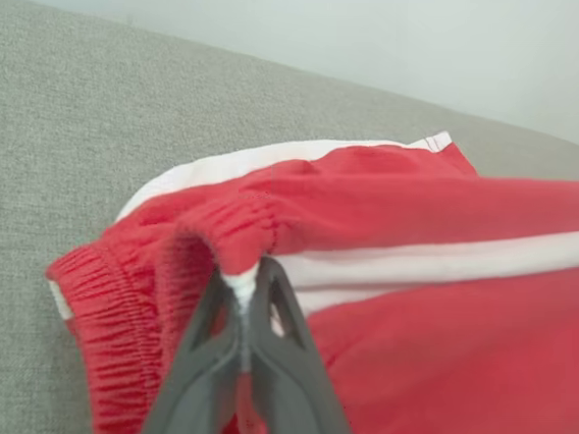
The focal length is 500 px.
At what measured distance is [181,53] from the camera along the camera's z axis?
1.148ft

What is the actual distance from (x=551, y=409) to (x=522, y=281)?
0.06 metres

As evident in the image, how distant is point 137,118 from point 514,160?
0.34 meters

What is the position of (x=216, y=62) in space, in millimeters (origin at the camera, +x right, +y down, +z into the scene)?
(-53, -111, 364)

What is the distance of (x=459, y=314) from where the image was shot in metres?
0.15

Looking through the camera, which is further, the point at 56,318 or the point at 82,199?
the point at 82,199

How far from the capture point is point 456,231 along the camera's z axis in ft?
0.47

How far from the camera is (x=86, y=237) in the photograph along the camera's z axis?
0.621 feet

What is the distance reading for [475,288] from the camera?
150 mm

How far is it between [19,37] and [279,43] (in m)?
0.35

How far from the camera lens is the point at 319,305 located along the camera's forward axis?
0.408 ft

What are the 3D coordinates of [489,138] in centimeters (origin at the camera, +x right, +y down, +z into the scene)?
(17.9, -7.0, 47.3)

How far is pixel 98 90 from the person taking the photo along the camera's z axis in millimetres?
264

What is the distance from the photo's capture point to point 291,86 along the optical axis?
1.256 feet

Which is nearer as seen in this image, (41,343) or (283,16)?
(41,343)

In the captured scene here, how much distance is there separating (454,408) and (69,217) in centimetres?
15.9

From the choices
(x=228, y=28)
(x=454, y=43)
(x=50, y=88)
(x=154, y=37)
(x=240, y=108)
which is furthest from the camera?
(x=454, y=43)
